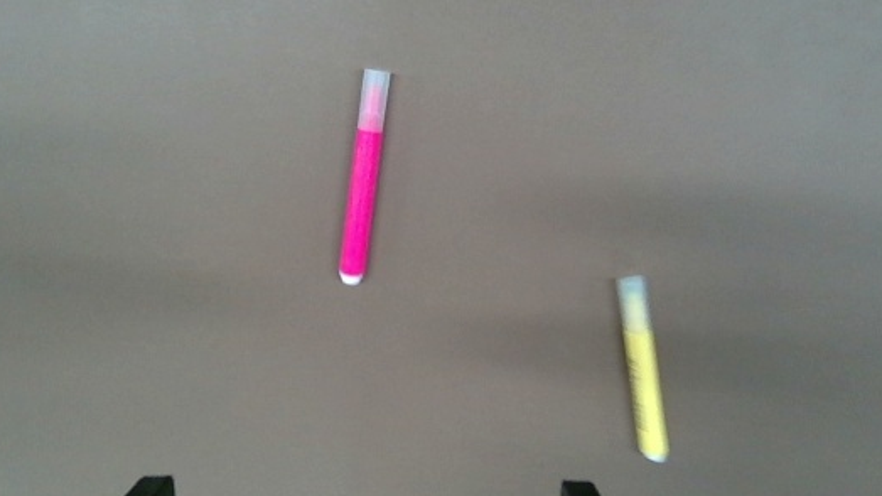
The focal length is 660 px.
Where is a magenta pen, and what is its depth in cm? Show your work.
Pixel: (363, 176)
Edges: (350, 284), (378, 72)
Apparent size = sqrt((378 - 350)^2 + (284 - 72)^2) = 214 px
Physical size ≈ 13.3 cm
Distance = focal length * physical size / apparent size = 660 * 13.3 / 214 = 41.0 cm
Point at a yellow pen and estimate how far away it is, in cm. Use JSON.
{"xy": [643, 368], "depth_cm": 43.2}
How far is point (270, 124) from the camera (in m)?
0.40
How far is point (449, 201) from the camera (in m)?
0.41
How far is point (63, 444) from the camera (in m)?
0.47
